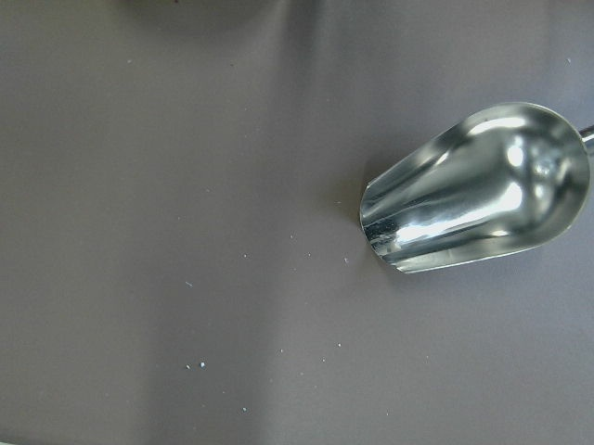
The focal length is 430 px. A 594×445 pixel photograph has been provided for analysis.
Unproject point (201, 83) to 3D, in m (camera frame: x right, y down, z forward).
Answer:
(-0.072, -0.103, 0.323)

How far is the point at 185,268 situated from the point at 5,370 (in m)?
0.155

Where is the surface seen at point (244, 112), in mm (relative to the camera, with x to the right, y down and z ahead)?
(-40, -81, 322)

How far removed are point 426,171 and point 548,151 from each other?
0.262 feet

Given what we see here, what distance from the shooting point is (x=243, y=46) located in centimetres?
32.3

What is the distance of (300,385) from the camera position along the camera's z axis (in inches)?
12.36

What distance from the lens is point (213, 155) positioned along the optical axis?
32.1 centimetres

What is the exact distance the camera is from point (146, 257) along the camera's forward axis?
31.9cm

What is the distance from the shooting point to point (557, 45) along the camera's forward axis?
31.9 centimetres

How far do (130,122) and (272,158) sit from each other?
11.0cm

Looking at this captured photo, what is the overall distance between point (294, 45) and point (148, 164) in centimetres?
14.1

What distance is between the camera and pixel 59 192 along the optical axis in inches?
12.68

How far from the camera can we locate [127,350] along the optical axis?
1.040 ft

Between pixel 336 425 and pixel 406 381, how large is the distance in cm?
6.0

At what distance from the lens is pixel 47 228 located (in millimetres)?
321

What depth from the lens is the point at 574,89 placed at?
318 millimetres

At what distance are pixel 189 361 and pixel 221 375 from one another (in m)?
0.025

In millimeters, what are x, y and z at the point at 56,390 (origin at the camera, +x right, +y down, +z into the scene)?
(-179, 126, 317)
